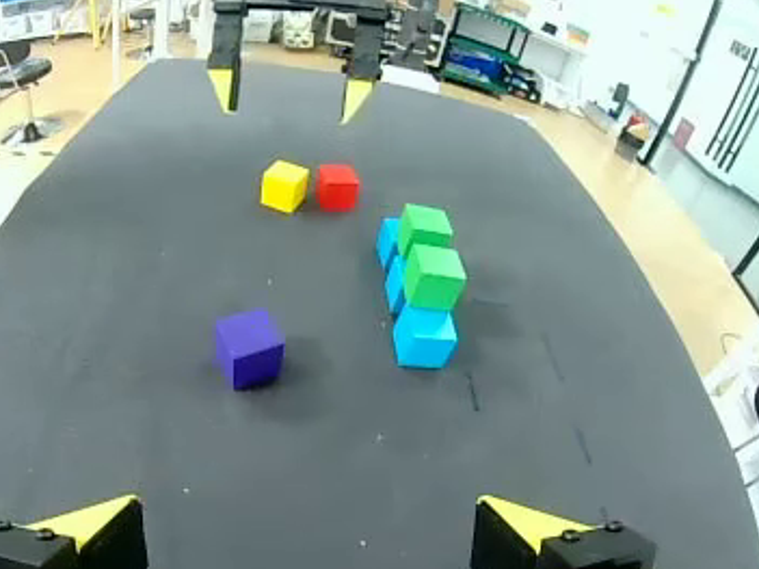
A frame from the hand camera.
Q: If the photo were rotated 360 degrees, which side would the purple cube seen at (251, 342) end up on, left or right?
A: Left
Q: If my eyes are on the yellow cube seen at (284, 180) and I'm where the camera is, should I glance right or left to spot the green cube seen at (433, 273)?
A: Right
Q: Tap the green cube seen at (433, 273) on its right side, camera view. Does the green cube seen at (433, 273) end up farther or closer, relative to the yellow cube seen at (284, 180)?
A: Closer
Q: To bring the camera into contact with one of the yellow cube seen at (284, 180) or the purple cube seen at (251, 342), which needs more travel?
A: The yellow cube
Q: If the camera faces along -z, as in OpenGL, which would have the smaller z coordinate, the yellow cube seen at (284, 180) or the purple cube seen at (251, 342)?
A: The yellow cube
